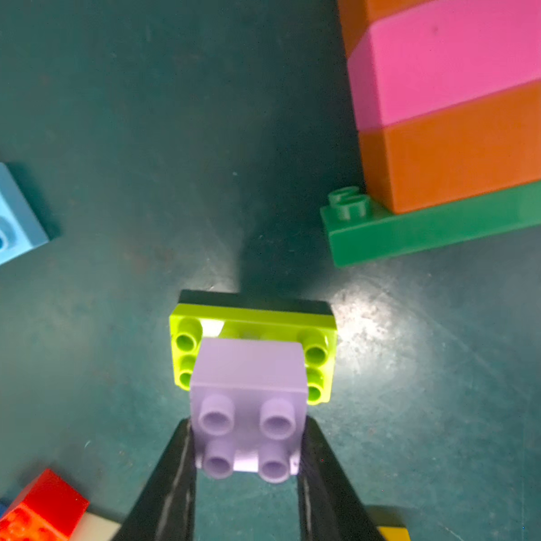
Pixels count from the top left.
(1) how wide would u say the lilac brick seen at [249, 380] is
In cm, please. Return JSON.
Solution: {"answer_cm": 3.2}
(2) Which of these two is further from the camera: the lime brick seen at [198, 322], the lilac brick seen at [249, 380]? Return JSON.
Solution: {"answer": "lime brick"}
